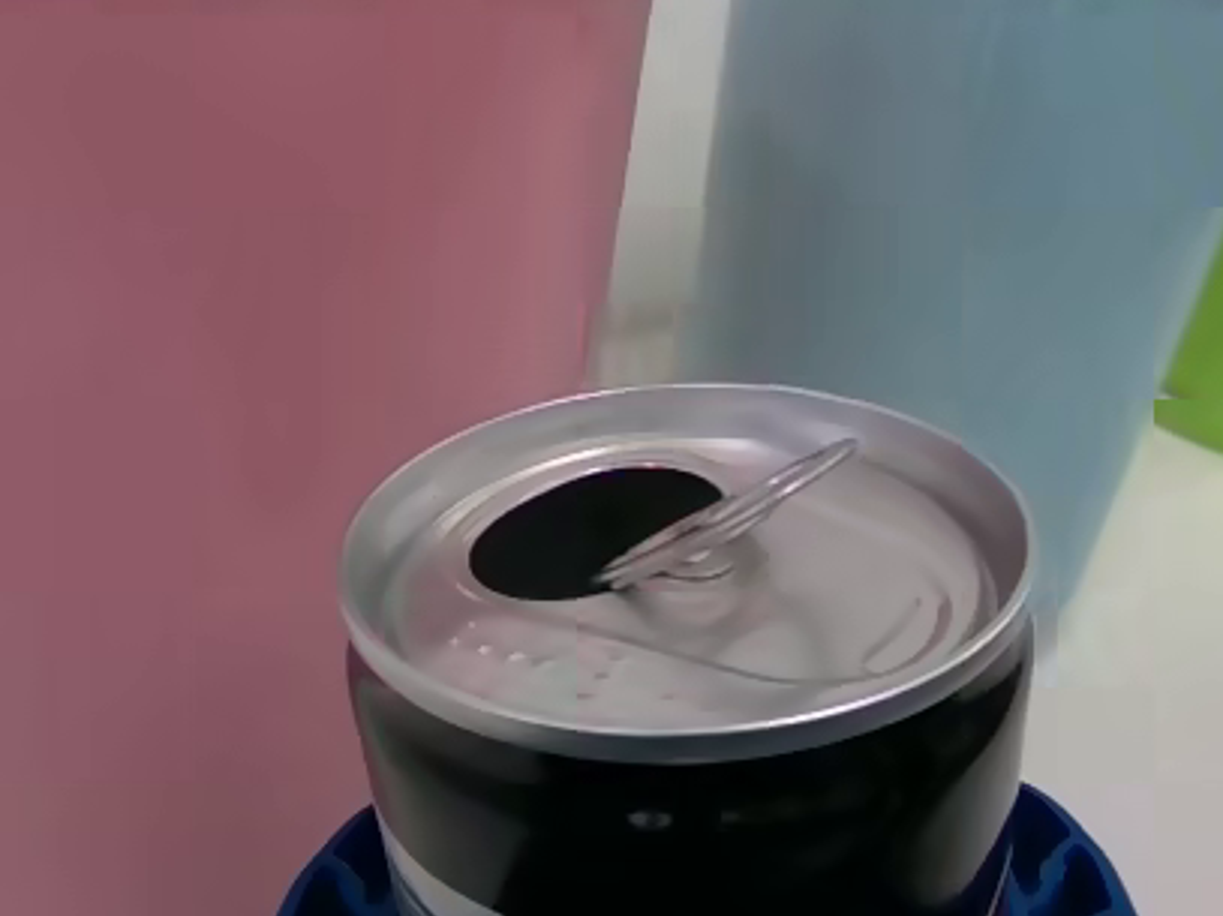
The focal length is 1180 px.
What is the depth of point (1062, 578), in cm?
37.8
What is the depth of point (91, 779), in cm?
17.6
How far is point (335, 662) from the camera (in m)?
0.18
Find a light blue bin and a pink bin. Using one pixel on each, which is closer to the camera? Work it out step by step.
Light blue bin: at (1008, 175), depth ≈ 29.0 cm
Pink bin: at (277, 163), depth ≈ 13.7 cm
Depths: 13.7 < 29.0
Closer to the camera: pink bin
